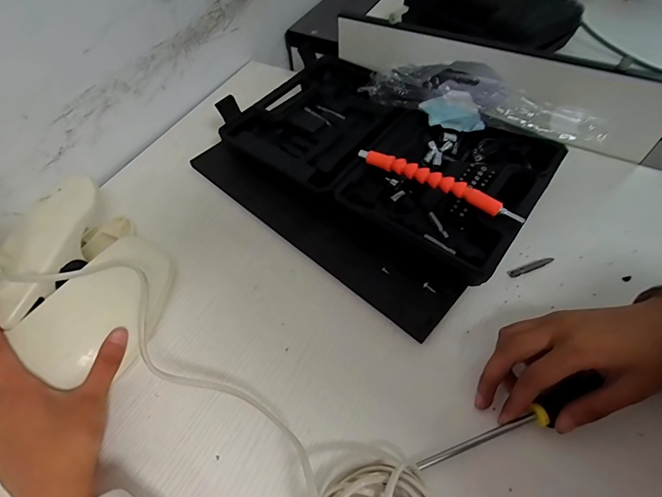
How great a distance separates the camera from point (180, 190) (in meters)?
0.432

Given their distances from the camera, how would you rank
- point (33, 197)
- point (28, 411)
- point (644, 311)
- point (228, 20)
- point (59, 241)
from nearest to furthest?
point (28, 411) → point (644, 311) → point (59, 241) → point (33, 197) → point (228, 20)

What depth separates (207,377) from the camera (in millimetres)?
311

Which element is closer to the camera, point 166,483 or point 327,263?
point 166,483

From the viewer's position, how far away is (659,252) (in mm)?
368

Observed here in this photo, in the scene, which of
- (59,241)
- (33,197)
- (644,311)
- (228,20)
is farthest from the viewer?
(228,20)

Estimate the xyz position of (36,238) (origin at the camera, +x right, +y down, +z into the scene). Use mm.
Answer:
(-244, -8, 307)

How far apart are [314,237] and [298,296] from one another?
6.4cm

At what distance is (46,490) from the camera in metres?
0.231

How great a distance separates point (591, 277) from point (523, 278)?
0.217 feet

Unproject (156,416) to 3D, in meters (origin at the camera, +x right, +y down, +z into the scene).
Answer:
(-0.139, 0.134, 0.295)

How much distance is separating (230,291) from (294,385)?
0.364ft

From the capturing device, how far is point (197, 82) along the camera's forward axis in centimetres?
52.0

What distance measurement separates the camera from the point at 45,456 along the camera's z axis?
0.235m

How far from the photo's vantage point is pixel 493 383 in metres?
0.282

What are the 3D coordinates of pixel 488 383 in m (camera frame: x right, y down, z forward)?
(0.120, 0.102, 0.282)

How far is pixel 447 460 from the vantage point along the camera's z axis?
268 millimetres

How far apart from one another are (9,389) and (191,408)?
12.2cm

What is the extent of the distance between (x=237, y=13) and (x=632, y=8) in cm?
68.2

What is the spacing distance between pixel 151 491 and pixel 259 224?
0.814ft

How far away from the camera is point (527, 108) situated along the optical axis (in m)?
0.420

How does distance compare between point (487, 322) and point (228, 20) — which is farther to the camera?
point (228, 20)

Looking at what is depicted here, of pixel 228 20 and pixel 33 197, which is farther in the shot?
pixel 228 20
